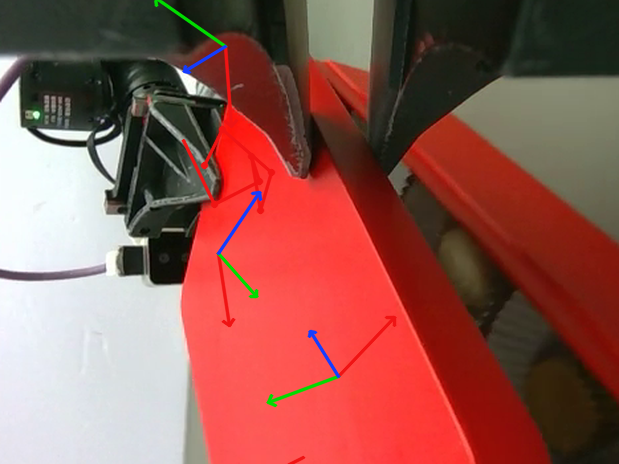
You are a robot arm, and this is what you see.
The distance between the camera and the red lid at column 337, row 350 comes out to one hundred twenty-six millimetres.
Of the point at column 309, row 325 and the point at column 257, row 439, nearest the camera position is the point at column 309, row 325.
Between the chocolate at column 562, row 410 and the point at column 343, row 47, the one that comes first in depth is the chocolate at column 562, row 410.
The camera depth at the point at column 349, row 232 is one hundred twenty-one millimetres.
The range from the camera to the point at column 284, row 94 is eighty-seven millimetres.
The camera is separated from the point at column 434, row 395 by eighty-eight millimetres.
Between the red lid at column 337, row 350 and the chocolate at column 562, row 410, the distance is eighty-one millimetres.
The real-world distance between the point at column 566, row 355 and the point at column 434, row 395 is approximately ninety-two millimetres.
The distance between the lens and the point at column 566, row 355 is one hundred fifty-seven millimetres.
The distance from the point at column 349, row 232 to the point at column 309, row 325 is thirty-six millimetres.
